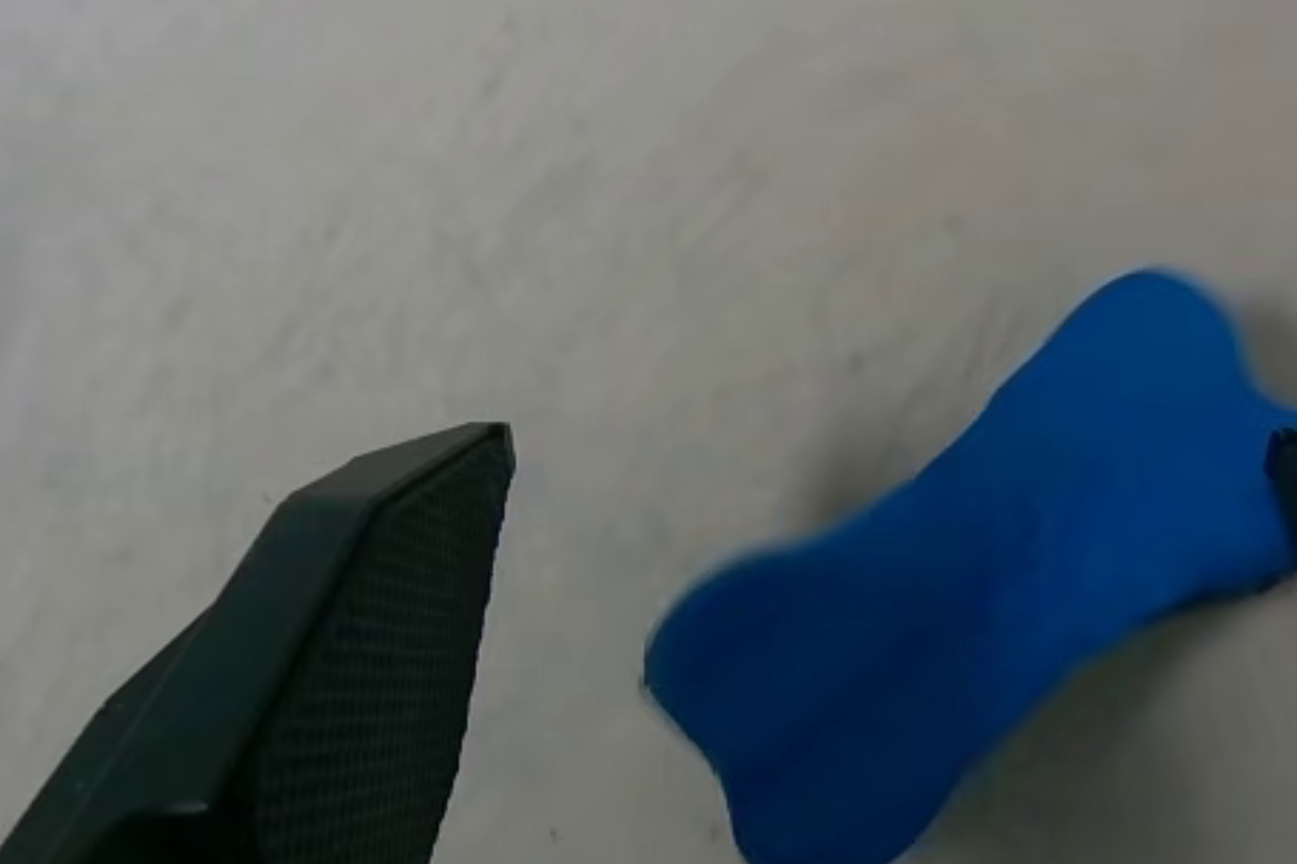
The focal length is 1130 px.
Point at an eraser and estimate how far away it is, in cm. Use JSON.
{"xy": [990, 571], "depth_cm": 12.2}
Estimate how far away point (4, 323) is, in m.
0.189
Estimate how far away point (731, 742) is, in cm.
11.9
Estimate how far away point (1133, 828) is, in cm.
10.6
